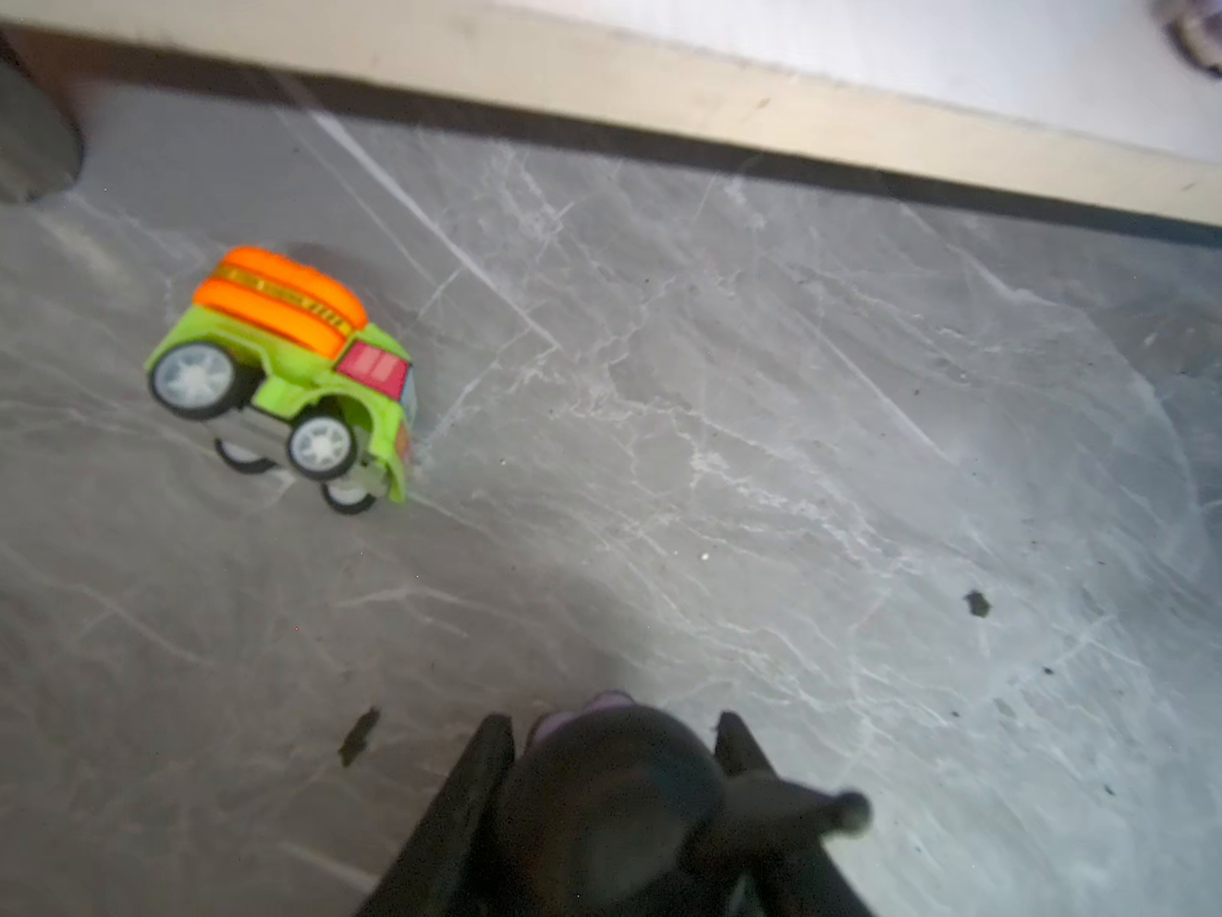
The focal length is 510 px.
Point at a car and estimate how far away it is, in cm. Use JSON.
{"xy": [276, 364], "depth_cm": 9.4}
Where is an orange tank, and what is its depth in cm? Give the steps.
Pixel: (260, 288)
Edges: (271, 331), (299, 264)
Apparent span = √((299 − 271)² + (331 − 264)²) = 73 px
Real span ≈ 1.4 cm
Depth = focal length × real span / apparent span = 510 × 1.4 / 73 = 9.8 cm
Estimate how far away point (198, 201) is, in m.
0.124
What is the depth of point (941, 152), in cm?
11.1
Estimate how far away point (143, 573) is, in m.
0.102
